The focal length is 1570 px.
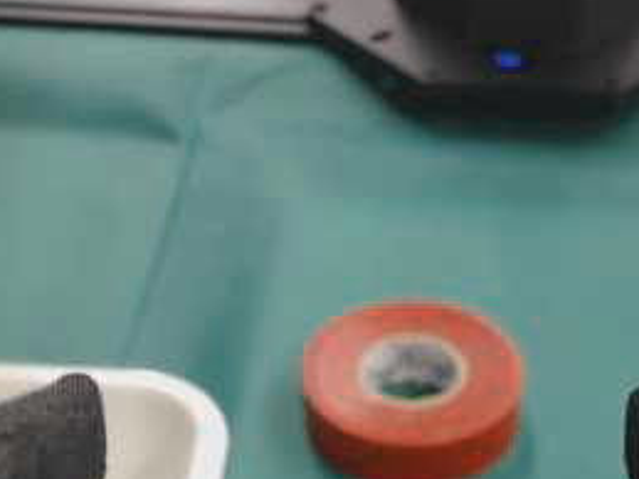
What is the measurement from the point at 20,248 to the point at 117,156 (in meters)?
0.07

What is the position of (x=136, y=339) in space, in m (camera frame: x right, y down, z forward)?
(-0.068, 0.037, 0.589)

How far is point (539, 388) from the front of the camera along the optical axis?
0.55 meters

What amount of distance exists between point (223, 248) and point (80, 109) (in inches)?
4.93

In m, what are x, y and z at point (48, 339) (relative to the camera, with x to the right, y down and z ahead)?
(-0.102, 0.038, 0.592)

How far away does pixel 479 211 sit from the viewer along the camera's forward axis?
0.65 m

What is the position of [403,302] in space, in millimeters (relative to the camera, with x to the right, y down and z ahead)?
(30, 22, 556)

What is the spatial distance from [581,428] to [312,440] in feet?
0.31

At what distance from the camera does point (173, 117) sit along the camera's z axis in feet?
2.32

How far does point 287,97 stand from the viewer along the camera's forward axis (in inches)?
28.21

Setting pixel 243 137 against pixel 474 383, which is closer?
pixel 474 383

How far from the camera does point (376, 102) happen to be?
28.06 inches

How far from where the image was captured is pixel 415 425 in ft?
1.66

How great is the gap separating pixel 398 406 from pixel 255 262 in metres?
0.13

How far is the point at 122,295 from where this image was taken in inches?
24.10

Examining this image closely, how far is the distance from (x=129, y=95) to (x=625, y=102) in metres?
0.22

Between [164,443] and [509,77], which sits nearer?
[164,443]

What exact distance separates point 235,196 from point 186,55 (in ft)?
0.38

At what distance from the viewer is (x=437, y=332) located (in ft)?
1.78

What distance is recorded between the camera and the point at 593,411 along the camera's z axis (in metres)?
0.54
